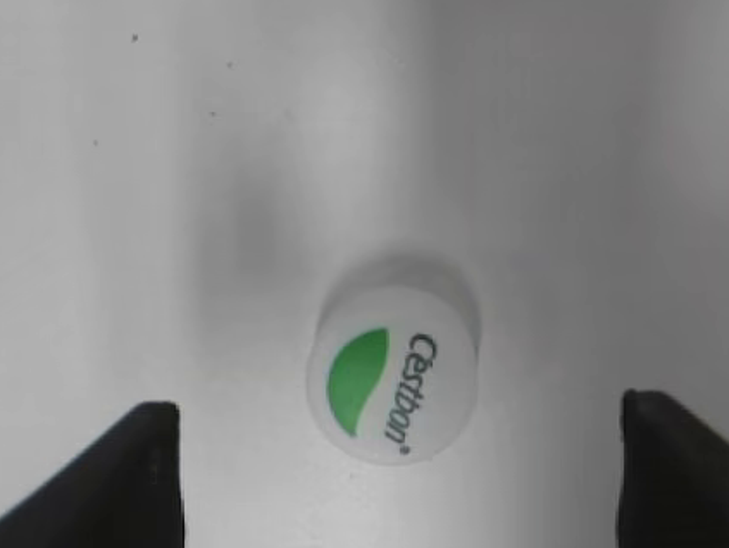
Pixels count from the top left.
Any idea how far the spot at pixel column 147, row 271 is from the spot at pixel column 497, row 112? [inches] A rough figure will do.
3
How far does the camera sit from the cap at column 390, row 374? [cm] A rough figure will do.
15
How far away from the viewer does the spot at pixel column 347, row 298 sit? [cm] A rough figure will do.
16
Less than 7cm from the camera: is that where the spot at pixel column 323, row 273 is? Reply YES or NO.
NO
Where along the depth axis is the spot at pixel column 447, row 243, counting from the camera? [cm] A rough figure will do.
15
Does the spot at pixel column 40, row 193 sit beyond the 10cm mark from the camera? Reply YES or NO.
YES
